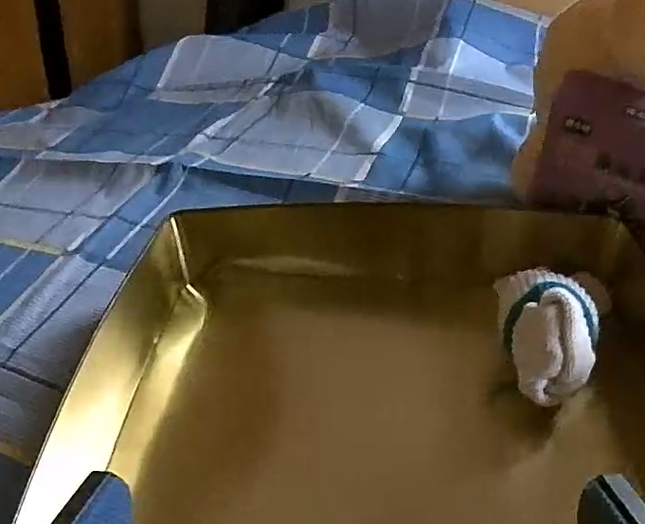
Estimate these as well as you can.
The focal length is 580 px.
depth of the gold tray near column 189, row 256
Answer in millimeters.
356 millimeters
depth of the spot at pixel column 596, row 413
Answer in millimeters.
264 millimeters
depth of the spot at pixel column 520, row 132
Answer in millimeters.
511 millimeters
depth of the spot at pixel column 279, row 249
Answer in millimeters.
360 millimeters
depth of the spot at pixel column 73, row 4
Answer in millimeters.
1115 millimeters
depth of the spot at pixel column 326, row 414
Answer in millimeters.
275 millimeters
